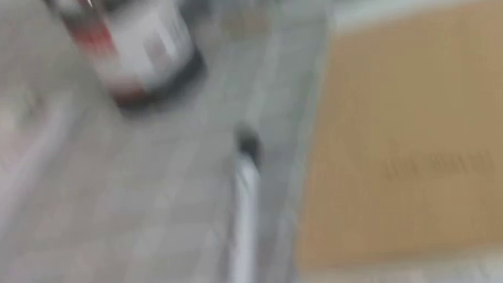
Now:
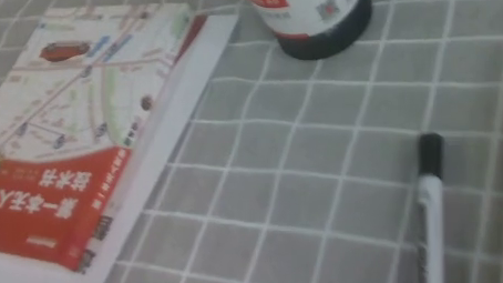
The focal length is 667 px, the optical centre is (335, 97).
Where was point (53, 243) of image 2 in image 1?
out of view
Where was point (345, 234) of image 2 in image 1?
[162, 231]
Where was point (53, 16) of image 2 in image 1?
out of view
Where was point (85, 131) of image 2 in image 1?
out of view
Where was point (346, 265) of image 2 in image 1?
[160, 254]
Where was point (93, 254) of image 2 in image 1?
out of view
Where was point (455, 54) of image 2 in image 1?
[274, 83]
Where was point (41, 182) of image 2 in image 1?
out of view
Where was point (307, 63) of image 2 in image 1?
[141, 118]
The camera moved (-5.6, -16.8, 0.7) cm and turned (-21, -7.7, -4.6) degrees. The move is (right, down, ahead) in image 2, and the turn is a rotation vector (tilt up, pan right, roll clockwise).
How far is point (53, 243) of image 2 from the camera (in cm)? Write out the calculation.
In image 1: out of view, so can't triangulate
Depth ≈ 50.0 cm
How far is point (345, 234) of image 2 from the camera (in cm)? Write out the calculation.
In image 1: (162, 231)
Lens distortion: small
Corrected for the turn = (162, 231) rotated by (21, 7.7, 4.6) degrees = (256, -27)
Parallax in y = -27 - 234 = -261 px
Pixels from centre = -27 - 97 = -124 px
Depth = (focal length · move down - pixels from centre · move ahead) / parallax = (667 · (-16.8) - (-124) · 0.7) / (-261) = (-11205.6 - (-86.8)) / (-261) = -11118.8 / (-261) = 42.6 cm
